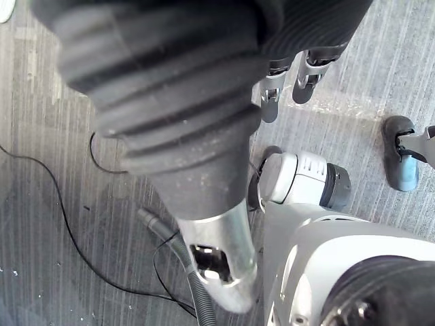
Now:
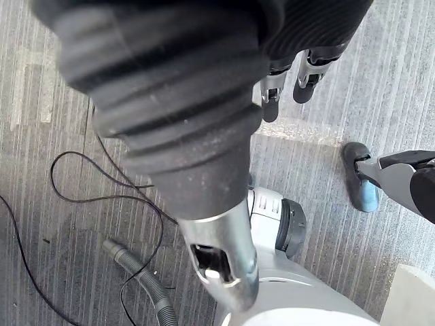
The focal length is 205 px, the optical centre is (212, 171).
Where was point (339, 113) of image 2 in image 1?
[382, 84]
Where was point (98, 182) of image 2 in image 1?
hidden
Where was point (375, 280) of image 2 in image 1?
hidden
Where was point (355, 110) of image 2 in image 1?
[400, 81]
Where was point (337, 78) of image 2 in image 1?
[382, 45]
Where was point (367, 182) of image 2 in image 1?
[408, 158]
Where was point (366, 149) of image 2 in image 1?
[410, 122]
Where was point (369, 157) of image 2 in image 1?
[413, 131]
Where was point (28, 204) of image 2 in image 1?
[69, 174]
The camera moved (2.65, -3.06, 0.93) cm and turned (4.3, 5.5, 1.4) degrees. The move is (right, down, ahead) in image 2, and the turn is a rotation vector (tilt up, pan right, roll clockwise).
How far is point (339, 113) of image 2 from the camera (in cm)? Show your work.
In image 1: (382, 84)
Lens distortion: small
With the camera's turn undone = (382, 84) rotated by (-4.3, -5.5, -1.4) degrees = (345, 103)
Shift in y = 103 − 113 = -10 px
Pixels from centre = 103 − 171 = -68 px
Depth = (focal length × move down − pixels from centre × move ahead) / shift = (205 × (-3.06) − (-68) × 0.93) / (-10) = (-627.3 − (-63.24)) / (-10) = -564.06 / (-10) = 56.4 cm
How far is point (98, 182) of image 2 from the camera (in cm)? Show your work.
In image 1: hidden, so can't triangulate
Depth by eye ≈ 61.9 cm
